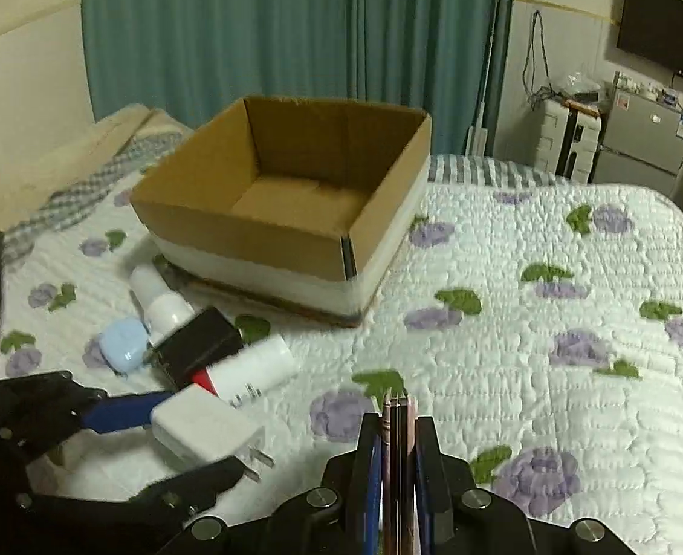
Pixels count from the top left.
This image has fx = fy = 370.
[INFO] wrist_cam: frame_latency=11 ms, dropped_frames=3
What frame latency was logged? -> The logged frame latency was 11 ms.
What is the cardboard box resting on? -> A floral quilt
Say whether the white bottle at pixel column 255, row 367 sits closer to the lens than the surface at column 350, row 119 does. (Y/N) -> Y
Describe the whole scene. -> A bed covered with a white quilt with purple flowers and green leaves holds an open, empty cardboard box and a small group of items. Black gripper jaws in the foreground hold a white plug adapter and a thin, pinkish object. Behind the bed are a teal curtain, a small grey fridge and part of a dark screen.
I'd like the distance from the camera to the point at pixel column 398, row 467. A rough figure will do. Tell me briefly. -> Somewhere near 4 inches.
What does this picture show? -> Black gripper jaws hold a white plug adapter and a thin, pinkish object above a floral quilt, with an open cardboard box and several small items nearby.
